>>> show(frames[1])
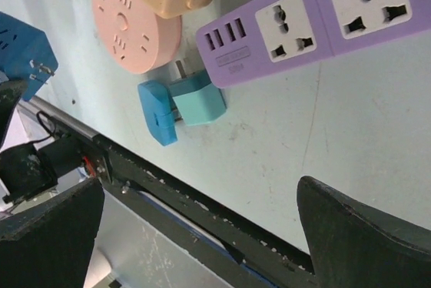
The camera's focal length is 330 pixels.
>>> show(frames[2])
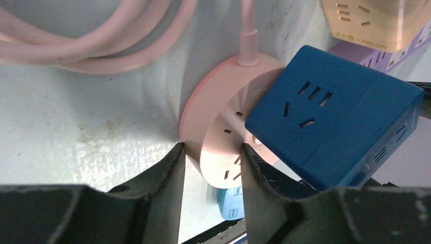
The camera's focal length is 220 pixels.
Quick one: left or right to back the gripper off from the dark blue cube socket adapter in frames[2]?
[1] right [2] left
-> [2]
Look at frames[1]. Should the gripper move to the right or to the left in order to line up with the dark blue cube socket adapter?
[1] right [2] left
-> [2]
